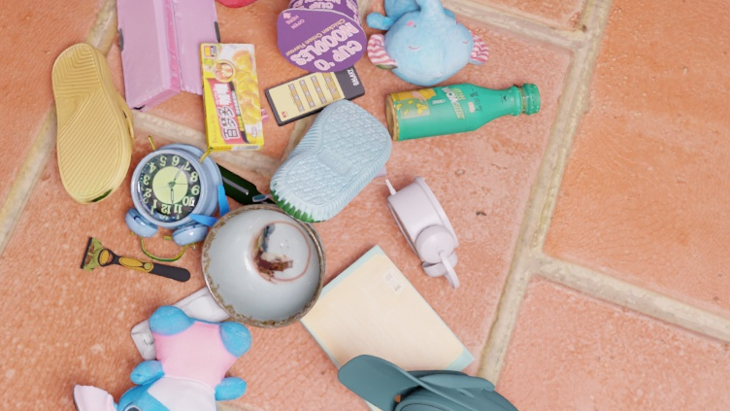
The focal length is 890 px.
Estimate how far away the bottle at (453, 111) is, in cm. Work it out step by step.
Opposite edges: (386, 117), (540, 98)
Actual size across the line of sight ≈ 21.5 cm
Size in the image = √((540 − 386)² + (117 − 98)²) = 155 px
Distance from the camera = focal length × actual size / size in the image = 890 × 21.5 / 155 = 123.5 cm
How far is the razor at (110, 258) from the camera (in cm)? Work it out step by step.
Opposite edges: (85, 247), (187, 281)
Actual size across the line of sight ≈ 14.1 cm
Size in the image = √((187 − 85)² + (281 − 247)²) = 108 px
Distance from the camera = focal length × actual size / size in the image = 890 × 14.1 / 108 = 116.2 cm
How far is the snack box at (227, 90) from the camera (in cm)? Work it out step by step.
Opposite edges: (227, 44), (236, 150)
Actual size across the line of sight ≈ 14.6 cm
Size in the image = √((236 − 227)² + (150 − 44)²) = 106 px
Distance from the camera = focal length × actual size / size in the image = 890 × 14.6 / 106 = 122.6 cm
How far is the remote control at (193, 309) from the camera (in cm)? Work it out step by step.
Opposite edges: (135, 345), (216, 302)
Actual size across the line of sight ≈ 11.9 cm
Size in the image = √((216 − 135)² + (345 − 302)²) = 92 px
Distance from the camera = focal length × actual size / size in the image = 890 × 11.9 / 92 = 115.1 cm
